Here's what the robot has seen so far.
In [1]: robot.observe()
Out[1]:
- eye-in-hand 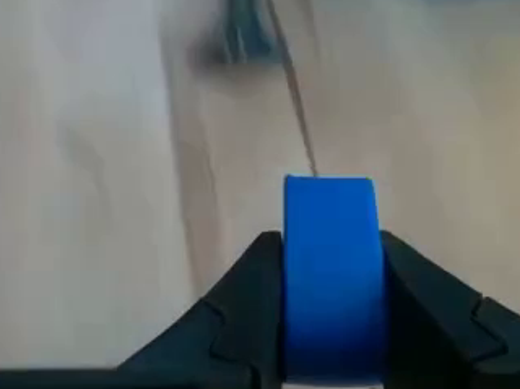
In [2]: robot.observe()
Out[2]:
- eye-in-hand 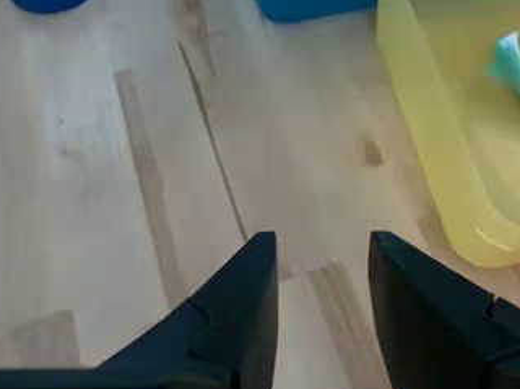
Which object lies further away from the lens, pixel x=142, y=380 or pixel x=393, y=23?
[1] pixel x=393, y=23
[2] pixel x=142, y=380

1

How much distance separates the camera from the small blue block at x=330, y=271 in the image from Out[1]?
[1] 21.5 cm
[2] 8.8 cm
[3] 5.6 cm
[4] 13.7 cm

2

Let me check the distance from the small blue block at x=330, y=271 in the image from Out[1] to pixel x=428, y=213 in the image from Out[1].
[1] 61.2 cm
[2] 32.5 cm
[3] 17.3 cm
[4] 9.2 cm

4

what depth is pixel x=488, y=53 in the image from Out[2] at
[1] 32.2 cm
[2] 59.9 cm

1

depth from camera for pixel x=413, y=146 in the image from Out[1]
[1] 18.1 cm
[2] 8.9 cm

1

